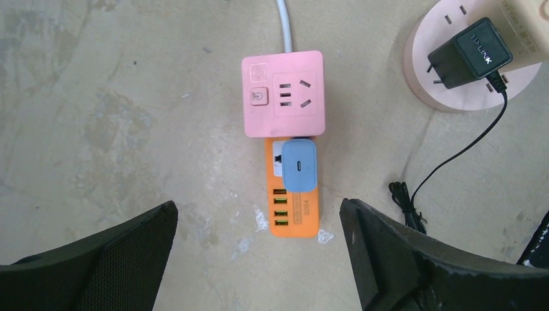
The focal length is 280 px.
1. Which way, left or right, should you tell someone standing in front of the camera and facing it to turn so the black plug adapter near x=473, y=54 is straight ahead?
left
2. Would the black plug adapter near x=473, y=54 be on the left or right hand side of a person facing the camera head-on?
left
